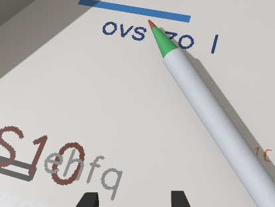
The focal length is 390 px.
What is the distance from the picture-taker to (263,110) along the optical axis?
0.139m

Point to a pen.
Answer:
(233, 144)

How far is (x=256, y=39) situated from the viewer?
15.1 cm

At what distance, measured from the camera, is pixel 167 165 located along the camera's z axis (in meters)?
0.136

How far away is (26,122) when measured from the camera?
0.152m

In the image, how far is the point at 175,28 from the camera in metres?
0.159

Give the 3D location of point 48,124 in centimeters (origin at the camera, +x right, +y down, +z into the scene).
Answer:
(-3.4, 0.8, 15.0)

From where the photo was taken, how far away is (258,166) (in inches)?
4.82

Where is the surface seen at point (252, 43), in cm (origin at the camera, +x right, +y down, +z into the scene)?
(4.6, -2.4, 15.0)

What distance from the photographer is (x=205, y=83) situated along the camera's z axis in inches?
5.44

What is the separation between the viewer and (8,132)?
152 millimetres
